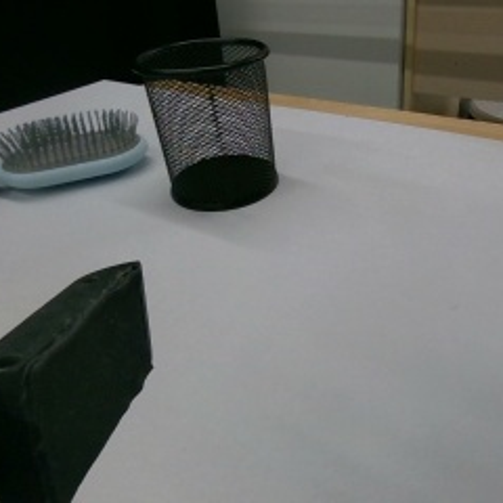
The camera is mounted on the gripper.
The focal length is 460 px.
Would you mind estimating how wide the cup is? [mm]
73 millimetres.
Give me the range from the camera to the brush. [mm]
374 millimetres.
What's the distance from my viewpoint to the cup? [mm]
270 millimetres.
What's the distance between the cup at (202, 76) and the brush at (57, 151)? [mm]
179 millimetres.
